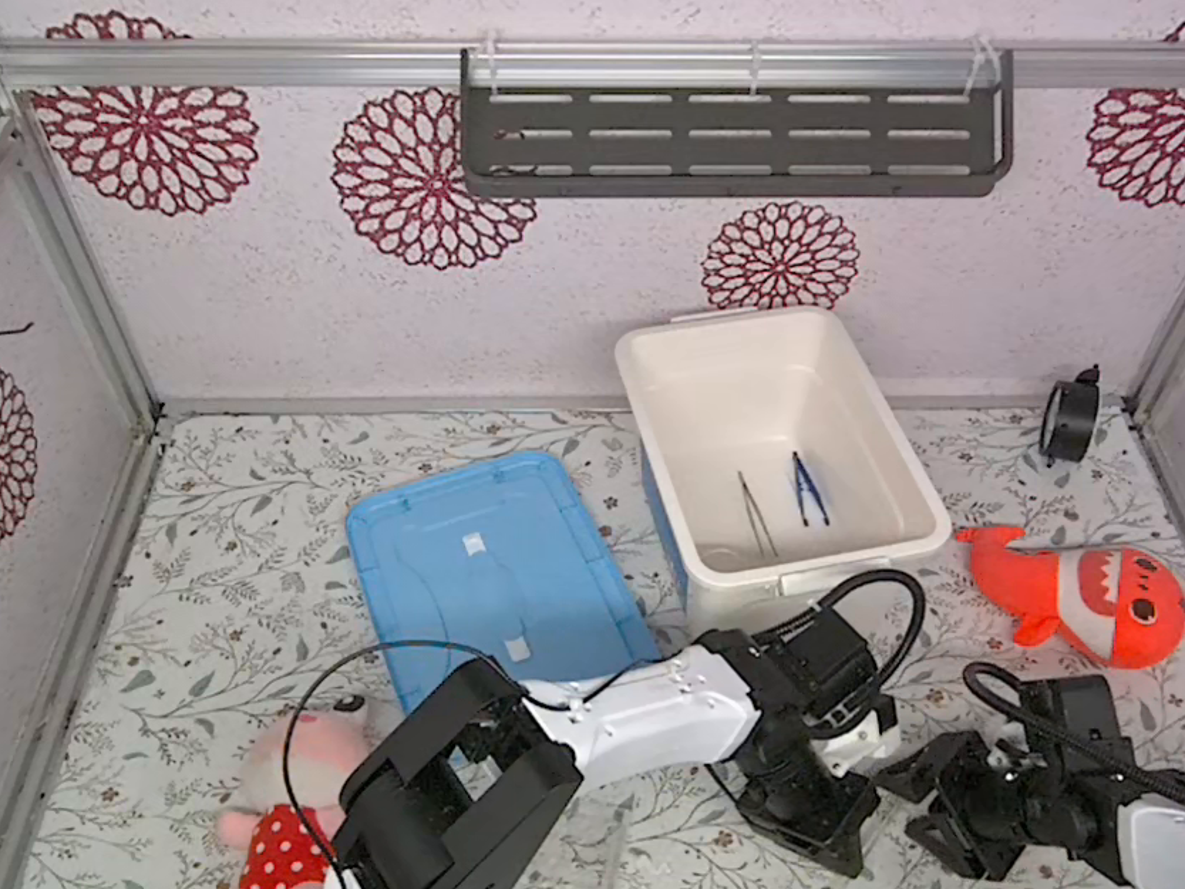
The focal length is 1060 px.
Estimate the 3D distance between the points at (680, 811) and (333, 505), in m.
0.50
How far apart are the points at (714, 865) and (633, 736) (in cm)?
35.3
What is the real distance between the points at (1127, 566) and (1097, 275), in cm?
35.4
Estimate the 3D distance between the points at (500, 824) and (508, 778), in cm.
2.3
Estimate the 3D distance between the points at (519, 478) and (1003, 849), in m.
0.61
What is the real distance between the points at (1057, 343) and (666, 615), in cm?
58.0
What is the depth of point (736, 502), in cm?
114.7
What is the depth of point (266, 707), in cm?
99.3
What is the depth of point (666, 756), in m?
0.65
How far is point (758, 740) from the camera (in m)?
0.71
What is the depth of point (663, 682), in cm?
64.8
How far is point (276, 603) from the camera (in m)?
1.07
